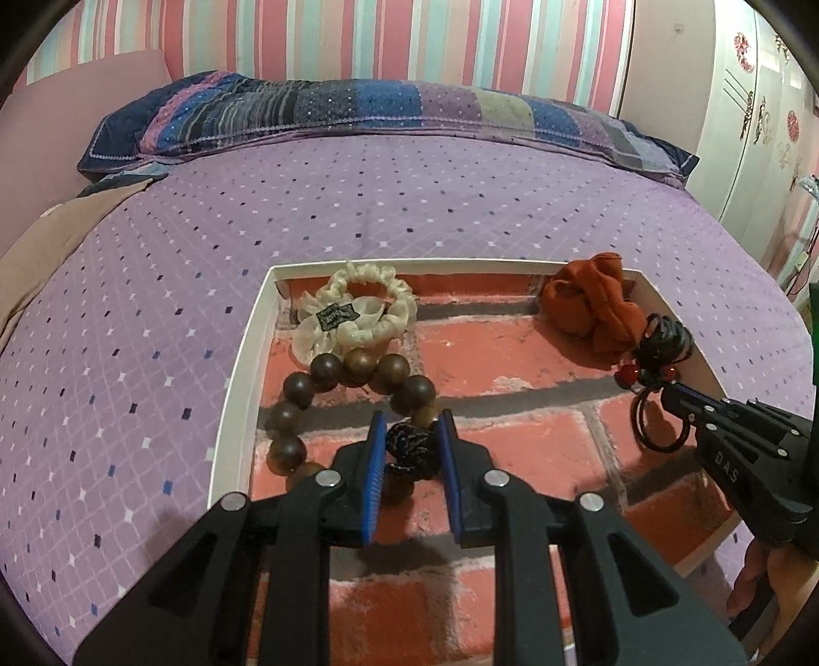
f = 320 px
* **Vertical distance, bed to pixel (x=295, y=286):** 16 millimetres
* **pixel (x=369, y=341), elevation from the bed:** 23 millimetres
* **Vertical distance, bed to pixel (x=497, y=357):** 0 millimetres
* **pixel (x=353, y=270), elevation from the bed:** 31 millimetres
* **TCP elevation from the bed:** 38 millimetres
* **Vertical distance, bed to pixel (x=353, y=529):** 86 millimetres
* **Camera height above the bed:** 157 millimetres
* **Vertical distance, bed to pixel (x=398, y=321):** 25 millimetres
